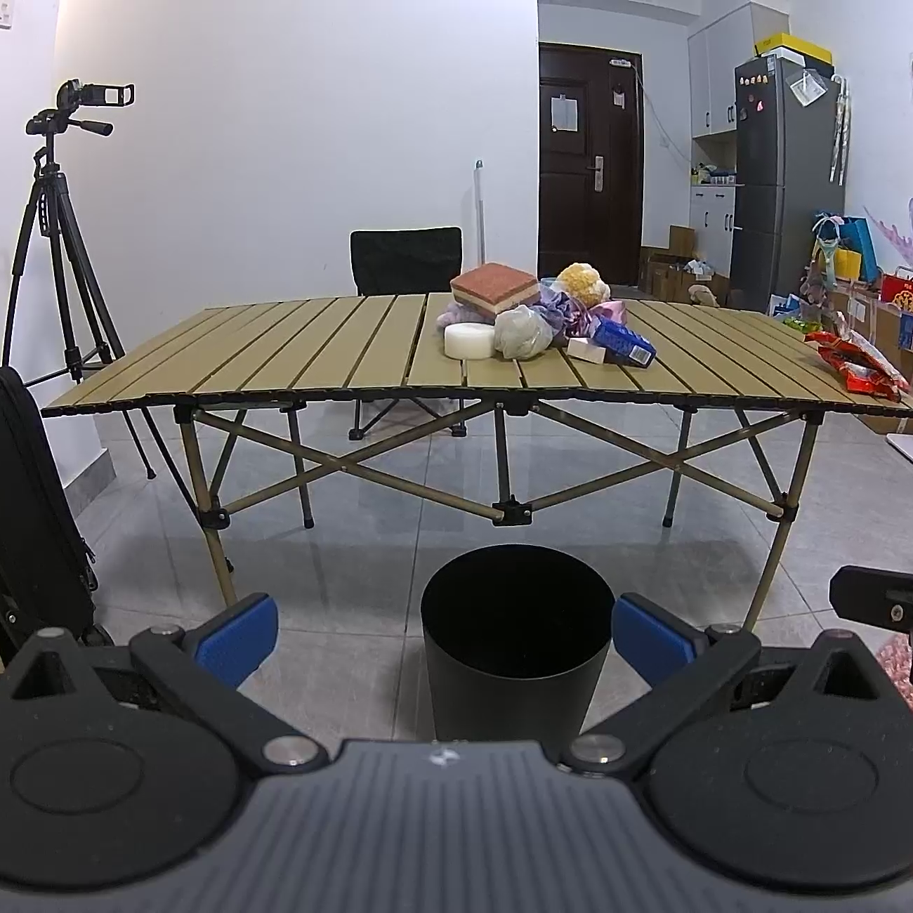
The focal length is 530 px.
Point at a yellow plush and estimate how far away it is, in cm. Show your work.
Pixel: (581, 281)
Edge pixels: (563, 269), (607, 301)
Size in pixels = √((607 − 563)² + (301 − 269)²) = 54 px
Physical size ≈ 6.9 cm
Distance = focal length × physical size ÷ size in pixels = 530 × 6.9 ÷ 54 = 67.7 cm
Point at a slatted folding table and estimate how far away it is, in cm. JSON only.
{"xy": [309, 359], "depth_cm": 61.0}
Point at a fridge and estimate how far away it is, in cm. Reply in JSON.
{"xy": [783, 176], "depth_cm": 214.9}
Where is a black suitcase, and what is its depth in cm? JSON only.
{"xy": [21, 492], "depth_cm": 58.9}
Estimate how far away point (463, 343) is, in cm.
58.3
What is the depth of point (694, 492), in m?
1.264
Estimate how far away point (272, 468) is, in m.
1.411
